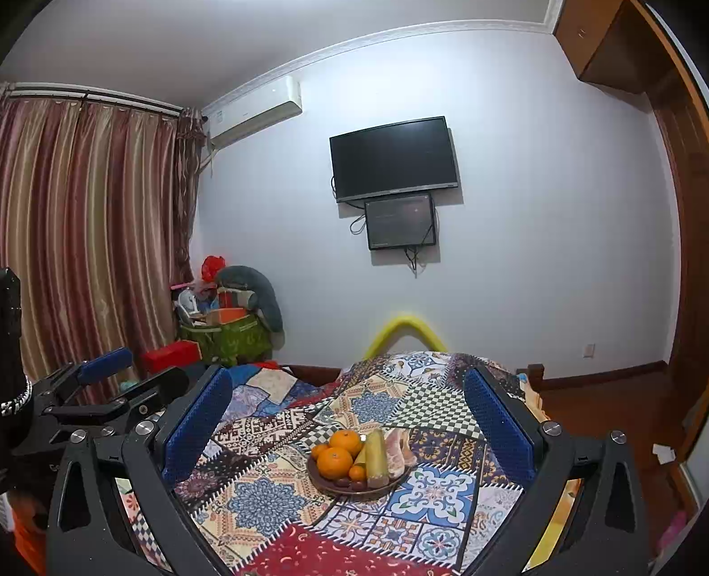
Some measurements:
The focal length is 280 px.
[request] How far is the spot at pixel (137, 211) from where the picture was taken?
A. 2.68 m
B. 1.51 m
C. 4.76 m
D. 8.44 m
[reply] B
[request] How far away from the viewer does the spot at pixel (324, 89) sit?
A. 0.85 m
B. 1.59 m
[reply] B
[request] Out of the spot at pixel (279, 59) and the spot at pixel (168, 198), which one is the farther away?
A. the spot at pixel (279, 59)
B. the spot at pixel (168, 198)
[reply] B
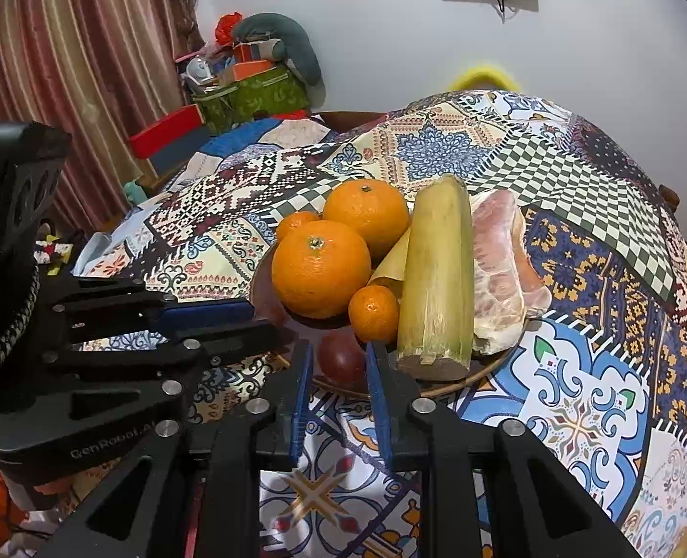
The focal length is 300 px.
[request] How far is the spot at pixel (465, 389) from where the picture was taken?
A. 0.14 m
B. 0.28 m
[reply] A
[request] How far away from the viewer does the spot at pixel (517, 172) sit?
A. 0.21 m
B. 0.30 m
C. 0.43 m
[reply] B
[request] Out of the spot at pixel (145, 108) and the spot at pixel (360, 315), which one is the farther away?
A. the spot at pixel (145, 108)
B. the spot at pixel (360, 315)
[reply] A
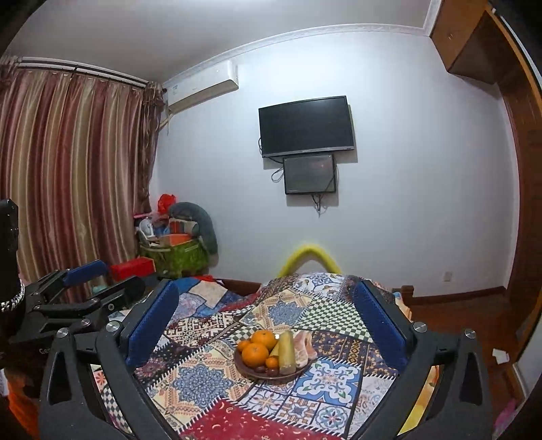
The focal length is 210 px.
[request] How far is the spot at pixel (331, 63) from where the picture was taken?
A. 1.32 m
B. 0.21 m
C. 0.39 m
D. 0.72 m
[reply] A
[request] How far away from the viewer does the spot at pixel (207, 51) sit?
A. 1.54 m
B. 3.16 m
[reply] A
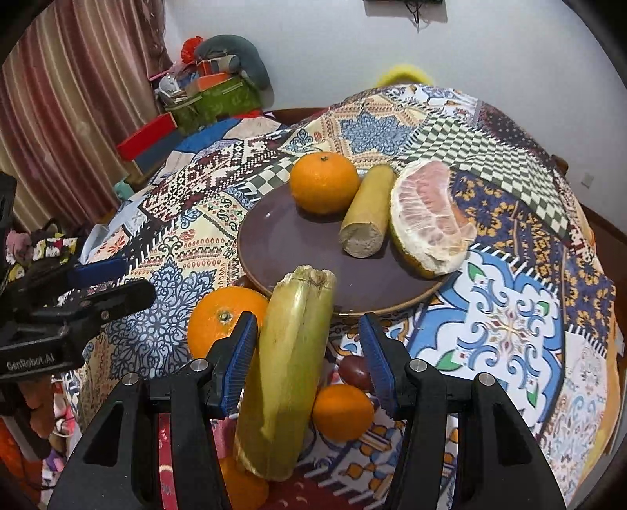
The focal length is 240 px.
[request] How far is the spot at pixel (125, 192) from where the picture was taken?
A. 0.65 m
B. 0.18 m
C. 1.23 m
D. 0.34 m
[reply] C
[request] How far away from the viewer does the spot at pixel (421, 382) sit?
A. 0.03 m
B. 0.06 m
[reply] B
